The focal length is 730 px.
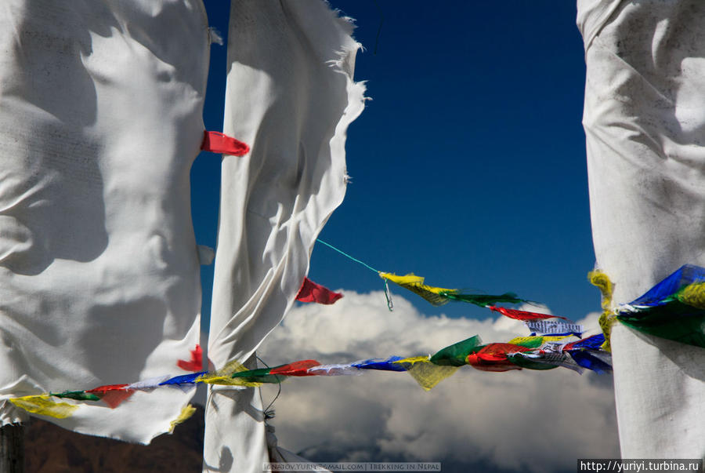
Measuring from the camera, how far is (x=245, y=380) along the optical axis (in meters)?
3.41

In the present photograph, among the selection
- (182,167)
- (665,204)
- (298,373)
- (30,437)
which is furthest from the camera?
(30,437)

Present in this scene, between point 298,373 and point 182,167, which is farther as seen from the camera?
point 182,167

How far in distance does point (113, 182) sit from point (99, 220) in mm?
206

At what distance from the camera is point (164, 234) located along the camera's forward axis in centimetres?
372

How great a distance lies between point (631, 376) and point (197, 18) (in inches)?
114

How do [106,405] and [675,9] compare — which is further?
[106,405]

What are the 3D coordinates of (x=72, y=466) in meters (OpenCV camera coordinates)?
(-3.38, 2.77, 8.76)

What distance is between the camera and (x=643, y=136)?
2393 mm

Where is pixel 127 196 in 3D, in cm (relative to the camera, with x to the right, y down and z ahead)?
(-115, -20, 369)

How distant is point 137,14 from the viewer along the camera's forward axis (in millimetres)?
3785

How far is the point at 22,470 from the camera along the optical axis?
3.57m

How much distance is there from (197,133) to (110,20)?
725mm

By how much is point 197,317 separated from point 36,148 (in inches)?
45.7

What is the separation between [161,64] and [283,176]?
0.87 meters

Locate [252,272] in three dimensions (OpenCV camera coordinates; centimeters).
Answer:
(-54, 19, 392)

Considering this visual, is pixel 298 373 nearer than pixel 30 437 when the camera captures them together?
Yes

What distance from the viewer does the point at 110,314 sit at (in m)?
3.60

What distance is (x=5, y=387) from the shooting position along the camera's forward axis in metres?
3.47

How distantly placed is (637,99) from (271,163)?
6.99ft

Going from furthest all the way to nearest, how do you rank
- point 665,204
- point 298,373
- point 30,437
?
point 30,437
point 298,373
point 665,204

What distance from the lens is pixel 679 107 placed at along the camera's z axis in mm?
2441

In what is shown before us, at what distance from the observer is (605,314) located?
7.94ft
